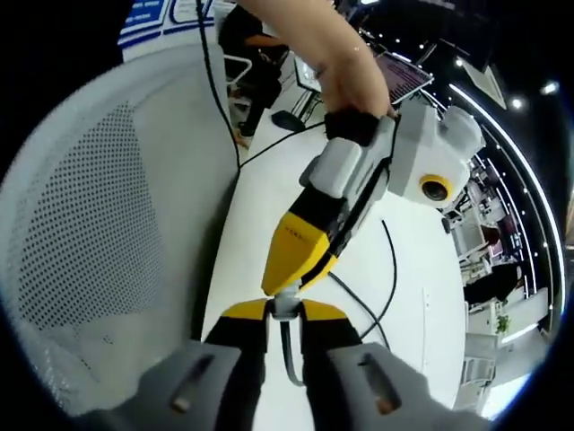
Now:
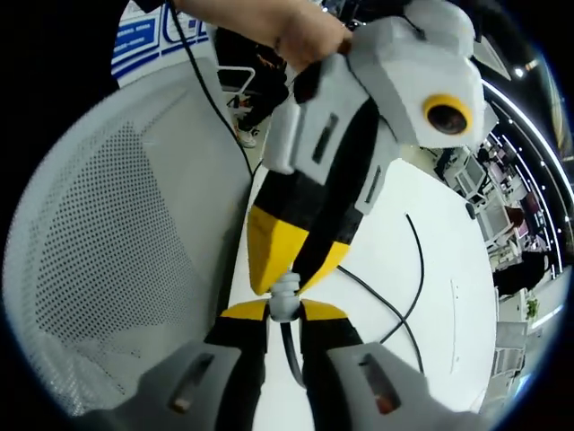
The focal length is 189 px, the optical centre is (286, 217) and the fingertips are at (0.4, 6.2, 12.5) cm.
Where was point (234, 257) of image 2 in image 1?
[215, 248]
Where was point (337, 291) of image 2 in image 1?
[321, 291]
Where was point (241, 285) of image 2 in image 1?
[221, 275]
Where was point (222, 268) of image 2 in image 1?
[202, 256]
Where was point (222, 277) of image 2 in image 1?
[202, 265]
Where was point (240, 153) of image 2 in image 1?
[233, 145]
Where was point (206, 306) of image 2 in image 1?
[187, 295]
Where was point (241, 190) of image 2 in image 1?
[227, 183]
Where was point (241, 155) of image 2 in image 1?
[234, 148]
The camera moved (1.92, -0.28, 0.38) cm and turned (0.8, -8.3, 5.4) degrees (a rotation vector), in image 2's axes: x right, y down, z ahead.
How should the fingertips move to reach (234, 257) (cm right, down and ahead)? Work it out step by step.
In image 1: (215, 248)
Lens distortion: too large to triangulate
Depth by eye ~ 27.7 cm
Right of the camera ~ -7.9 cm
Down from the camera ~ 6.1 cm
From the fingertips = (right, down, depth) - fingertips = (-7.9, 6.1, 27.7) - (0.4, 6.2, 12.5) = (-8.3, -0.1, 15.2) cm
Would the fingertips close on that exact spot? no
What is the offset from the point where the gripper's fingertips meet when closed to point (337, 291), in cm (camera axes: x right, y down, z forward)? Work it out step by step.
In image 1: (321, 291)
Lens distortion: too large to triangulate
Depth by eye ~ 27.6 cm
Right of the camera ~ 8.1 cm
Down from the camera ~ 11.7 cm
From the fingertips = (right, down, depth) - fingertips = (8.1, 11.7, 27.6) - (0.4, 6.2, 12.5) = (7.7, 5.5, 15.1) cm
Would the fingertips close on that exact spot? no
